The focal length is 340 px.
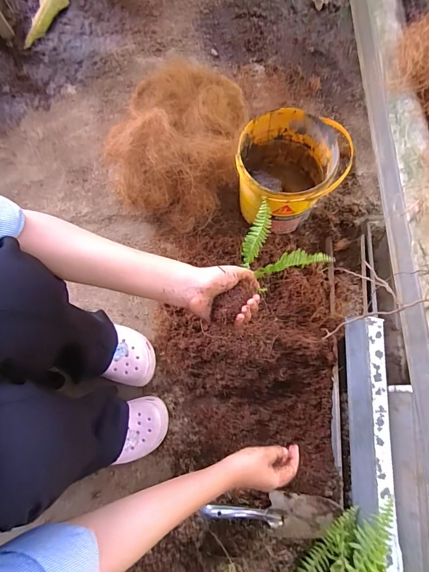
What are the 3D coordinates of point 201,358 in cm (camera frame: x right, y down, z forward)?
(-2.7, 14.6, 69.4)

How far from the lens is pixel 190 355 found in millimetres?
702

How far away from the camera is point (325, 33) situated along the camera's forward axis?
940 mm

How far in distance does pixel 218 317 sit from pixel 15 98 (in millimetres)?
893

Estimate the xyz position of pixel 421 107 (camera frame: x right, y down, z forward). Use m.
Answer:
(0.224, -0.193, 0.367)

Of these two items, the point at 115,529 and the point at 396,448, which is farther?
the point at 396,448

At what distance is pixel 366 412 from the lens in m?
0.602

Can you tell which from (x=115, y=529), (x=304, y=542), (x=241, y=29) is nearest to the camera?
(x=115, y=529)

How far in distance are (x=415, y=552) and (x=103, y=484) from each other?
0.576 meters

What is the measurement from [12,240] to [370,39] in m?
0.476

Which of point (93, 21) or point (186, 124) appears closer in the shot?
point (186, 124)

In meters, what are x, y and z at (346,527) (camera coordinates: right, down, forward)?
(0.224, 0.408, 0.569)

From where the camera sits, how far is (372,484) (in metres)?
0.576

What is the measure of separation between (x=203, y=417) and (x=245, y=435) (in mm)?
91

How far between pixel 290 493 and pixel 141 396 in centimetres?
33.9

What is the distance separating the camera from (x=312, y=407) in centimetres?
68.4

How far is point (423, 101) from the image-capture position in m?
0.367

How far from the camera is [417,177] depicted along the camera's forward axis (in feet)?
1.149

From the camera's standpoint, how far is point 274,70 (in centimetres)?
91.2

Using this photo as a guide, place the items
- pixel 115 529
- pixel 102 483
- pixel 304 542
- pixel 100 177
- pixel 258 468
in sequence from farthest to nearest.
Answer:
pixel 100 177
pixel 102 483
pixel 304 542
pixel 258 468
pixel 115 529

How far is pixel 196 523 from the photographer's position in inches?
24.02

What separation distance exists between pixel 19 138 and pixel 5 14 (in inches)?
14.59

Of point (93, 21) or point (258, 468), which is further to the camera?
point (93, 21)
